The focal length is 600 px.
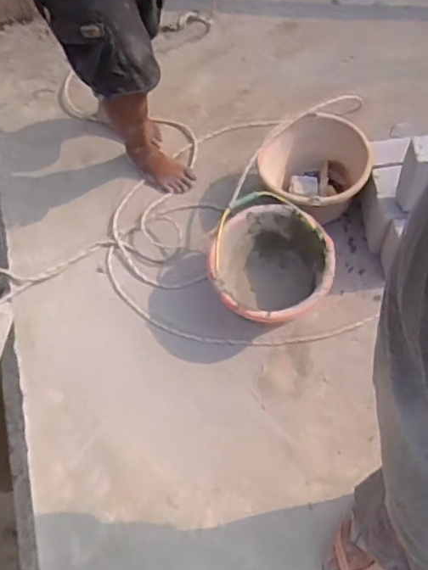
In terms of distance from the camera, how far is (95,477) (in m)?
1.438

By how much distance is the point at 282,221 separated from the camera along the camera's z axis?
1.499 meters

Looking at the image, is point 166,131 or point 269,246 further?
point 166,131

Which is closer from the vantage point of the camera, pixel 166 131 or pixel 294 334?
pixel 294 334

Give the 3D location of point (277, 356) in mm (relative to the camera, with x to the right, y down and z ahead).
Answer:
(165, 180, 1529)

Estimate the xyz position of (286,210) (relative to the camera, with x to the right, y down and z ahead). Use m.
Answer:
(0.183, -0.188, 1.477)

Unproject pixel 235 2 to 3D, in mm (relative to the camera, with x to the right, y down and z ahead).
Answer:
(83, -1057, 2181)

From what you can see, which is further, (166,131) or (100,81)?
(166,131)

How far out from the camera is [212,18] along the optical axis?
83.21 inches

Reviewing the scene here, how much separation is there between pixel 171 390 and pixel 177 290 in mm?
272

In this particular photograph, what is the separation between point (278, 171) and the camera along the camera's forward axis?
161.9 cm

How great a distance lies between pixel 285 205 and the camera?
147.9 cm

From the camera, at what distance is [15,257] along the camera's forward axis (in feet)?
5.773

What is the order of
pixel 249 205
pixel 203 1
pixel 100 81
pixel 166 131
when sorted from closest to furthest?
pixel 100 81, pixel 249 205, pixel 166 131, pixel 203 1

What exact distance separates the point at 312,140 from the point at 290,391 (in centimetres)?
68.5

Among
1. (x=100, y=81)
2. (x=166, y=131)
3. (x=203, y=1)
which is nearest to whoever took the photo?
(x=100, y=81)

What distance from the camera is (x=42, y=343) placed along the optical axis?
161.8 cm

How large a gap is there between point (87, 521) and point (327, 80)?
150.2 cm

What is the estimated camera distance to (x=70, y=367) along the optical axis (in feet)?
5.176

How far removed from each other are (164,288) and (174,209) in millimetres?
247

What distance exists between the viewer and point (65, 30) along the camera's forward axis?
1.237 meters

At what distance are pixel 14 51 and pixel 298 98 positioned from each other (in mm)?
1017

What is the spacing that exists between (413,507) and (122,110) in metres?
1.330
